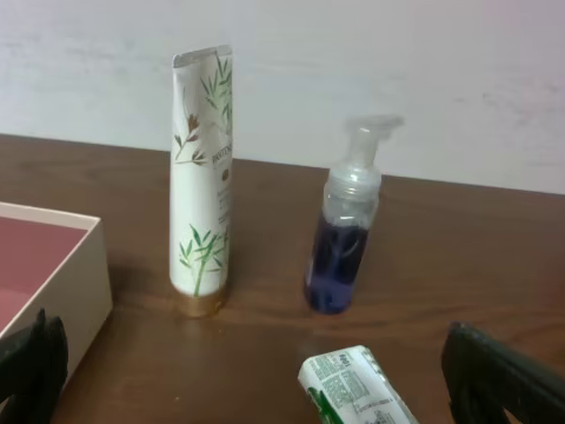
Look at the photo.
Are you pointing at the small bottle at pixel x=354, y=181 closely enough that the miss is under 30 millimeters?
no
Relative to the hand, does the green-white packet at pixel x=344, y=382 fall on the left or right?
right
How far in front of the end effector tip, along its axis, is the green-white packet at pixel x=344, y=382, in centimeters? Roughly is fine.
11 centimeters
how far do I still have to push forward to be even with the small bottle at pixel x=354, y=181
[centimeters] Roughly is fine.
21 centimeters
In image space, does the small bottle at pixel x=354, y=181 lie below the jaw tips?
no
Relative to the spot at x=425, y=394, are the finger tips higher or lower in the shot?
higher
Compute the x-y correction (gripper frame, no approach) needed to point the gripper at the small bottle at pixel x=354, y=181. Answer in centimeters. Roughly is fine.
8 centimeters right; 3 centimeters down
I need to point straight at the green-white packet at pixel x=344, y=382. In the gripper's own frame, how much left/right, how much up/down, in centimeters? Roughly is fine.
6 centimeters right; 13 centimeters down
